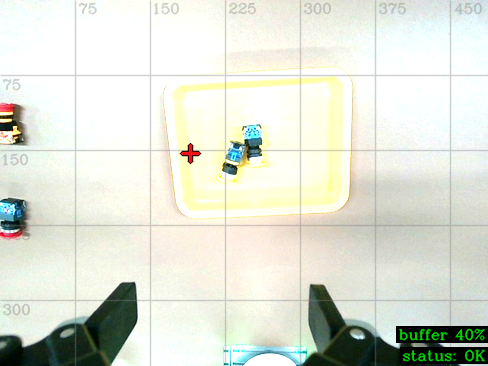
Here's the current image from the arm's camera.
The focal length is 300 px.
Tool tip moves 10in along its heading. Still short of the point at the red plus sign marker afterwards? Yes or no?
Yes.

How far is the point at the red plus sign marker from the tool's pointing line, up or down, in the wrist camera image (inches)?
Up 2.8in.

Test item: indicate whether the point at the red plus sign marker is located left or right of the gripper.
Left.

